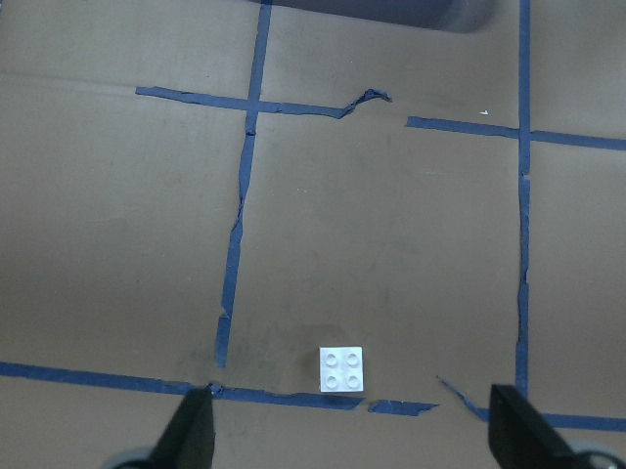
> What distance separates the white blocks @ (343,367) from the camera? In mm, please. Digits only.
337
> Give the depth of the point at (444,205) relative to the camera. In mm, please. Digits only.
383
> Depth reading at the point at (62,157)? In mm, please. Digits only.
379
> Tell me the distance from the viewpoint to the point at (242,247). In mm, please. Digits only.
371
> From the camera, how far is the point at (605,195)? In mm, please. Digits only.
389
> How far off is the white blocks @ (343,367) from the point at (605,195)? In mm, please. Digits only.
269
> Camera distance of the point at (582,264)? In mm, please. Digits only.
378
